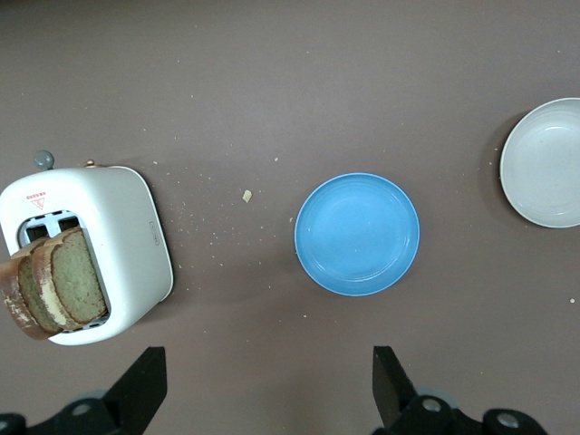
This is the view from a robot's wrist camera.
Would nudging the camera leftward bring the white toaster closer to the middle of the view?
Yes.
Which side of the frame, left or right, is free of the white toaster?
Right.
